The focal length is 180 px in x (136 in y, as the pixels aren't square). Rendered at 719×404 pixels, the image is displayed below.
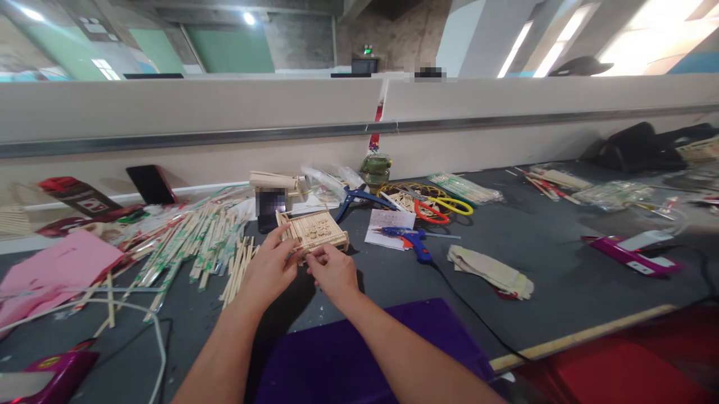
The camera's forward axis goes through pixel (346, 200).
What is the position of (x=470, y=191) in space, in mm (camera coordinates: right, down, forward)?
(418, -39, 601)

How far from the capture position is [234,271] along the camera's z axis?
0.358 metres

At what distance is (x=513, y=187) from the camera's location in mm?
648

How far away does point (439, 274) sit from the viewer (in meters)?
0.350

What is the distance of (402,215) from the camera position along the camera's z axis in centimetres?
43.6

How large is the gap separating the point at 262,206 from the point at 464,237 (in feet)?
1.748

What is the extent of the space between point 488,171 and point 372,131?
2.105 ft

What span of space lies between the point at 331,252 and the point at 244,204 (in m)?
0.428

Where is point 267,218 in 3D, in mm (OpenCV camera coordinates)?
(-216, 64, 482)

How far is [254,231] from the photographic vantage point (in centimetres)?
46.7

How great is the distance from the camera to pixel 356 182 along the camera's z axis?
1.857 feet

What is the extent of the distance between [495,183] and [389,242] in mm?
587

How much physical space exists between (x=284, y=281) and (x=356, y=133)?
0.497 metres

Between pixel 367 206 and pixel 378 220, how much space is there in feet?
0.362

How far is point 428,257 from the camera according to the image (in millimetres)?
367

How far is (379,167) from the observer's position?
0.545m

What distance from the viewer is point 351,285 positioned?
27.0cm

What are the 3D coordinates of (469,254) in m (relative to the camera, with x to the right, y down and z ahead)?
(0.250, 0.147, 0.361)
